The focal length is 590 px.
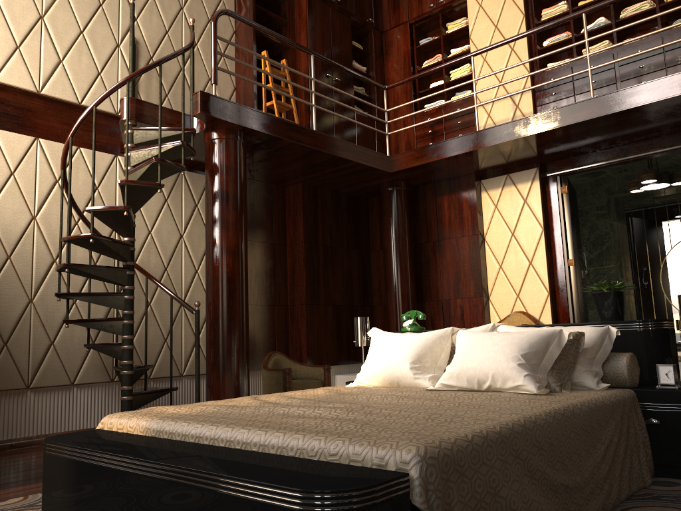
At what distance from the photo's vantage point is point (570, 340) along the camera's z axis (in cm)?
253

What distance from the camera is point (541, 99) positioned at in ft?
18.3

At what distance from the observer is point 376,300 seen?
6485 mm

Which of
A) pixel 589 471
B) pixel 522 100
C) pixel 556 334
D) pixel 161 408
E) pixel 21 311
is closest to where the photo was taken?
pixel 589 471

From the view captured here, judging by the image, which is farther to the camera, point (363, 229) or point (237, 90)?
point (363, 229)

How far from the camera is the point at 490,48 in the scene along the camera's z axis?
5112 millimetres

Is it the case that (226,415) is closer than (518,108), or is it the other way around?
(226,415)

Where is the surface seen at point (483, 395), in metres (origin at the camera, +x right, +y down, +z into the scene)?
(0.53, 0.52, 2.18)

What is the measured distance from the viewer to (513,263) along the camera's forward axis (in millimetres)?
5559

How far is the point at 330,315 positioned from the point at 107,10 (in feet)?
11.1

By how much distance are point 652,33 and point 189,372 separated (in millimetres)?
4416

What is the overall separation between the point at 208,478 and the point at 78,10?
14.4 ft

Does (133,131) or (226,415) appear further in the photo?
(133,131)

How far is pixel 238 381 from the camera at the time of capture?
4143 millimetres

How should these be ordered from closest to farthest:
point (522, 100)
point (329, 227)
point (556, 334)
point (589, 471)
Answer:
point (589, 471) → point (556, 334) → point (522, 100) → point (329, 227)

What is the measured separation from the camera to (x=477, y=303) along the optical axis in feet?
18.6

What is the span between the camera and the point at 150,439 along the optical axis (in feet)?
6.19

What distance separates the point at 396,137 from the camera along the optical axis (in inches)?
263

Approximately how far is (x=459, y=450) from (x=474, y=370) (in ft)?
3.62

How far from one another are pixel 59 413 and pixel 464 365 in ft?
10.0

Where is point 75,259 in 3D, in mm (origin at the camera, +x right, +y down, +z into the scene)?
(-1949, 27, 4336)

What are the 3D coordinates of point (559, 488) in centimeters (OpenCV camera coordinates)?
(65, 69, 175)

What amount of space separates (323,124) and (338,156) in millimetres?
982
